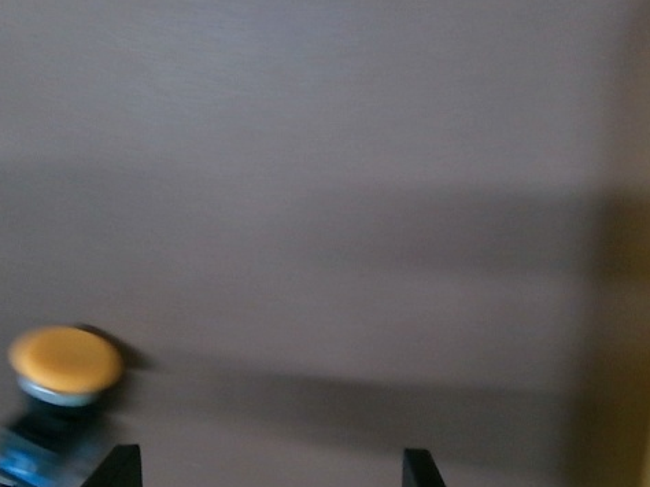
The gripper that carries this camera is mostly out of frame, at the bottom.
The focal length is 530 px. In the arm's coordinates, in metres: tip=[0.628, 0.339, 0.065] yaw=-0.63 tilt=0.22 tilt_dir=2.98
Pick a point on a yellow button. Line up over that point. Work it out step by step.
Yellow button: pixel (65, 360)
Going straight down, the gripper lands at: (315, 377)
Offset right in the picture ≈ -0.101 m
Offset up in the picture ≈ 0.012 m
Picture right, in the arm's axes = (cos(yaw), sin(yaw)) = (cos(-0.63), sin(-0.63)) = (0.808, -0.589)
Picture up, in the arm's axes = (-sin(yaw), cos(yaw)) = (0.589, 0.808)
Move = offset right × picture right + offset up × picture up = -0.101 × (0.808, -0.589) + 0.012 × (0.589, 0.808) = (-0.075, 0.069) m
Goal = tip + move = (0.628, 0.339) + (-0.075, 0.069) = (0.553, 0.408) m
Length of the move = √((-0.075)² + 0.069²) = 0.102 m
Already lined up (within 0.02 m)? 0.102 ≥ 0.02, so no
